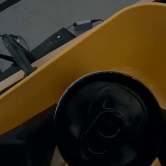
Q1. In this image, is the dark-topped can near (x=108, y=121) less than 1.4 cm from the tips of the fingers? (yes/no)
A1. No

